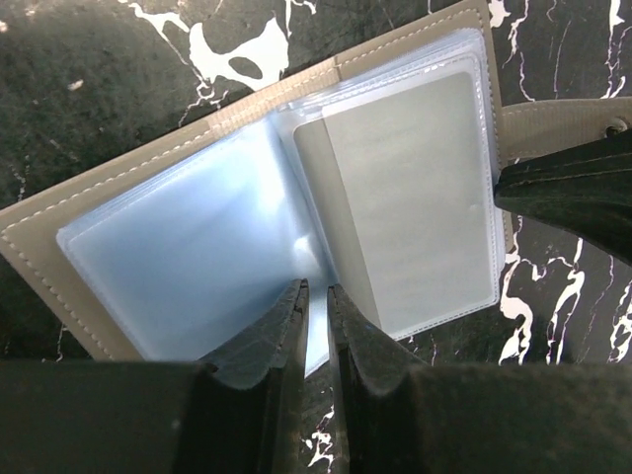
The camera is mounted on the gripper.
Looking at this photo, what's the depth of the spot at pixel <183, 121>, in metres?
about 0.118 m
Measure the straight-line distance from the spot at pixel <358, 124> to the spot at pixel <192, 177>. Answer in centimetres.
about 4.8 cm
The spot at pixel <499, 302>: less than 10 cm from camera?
no
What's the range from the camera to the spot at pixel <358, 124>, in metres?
about 0.121 m
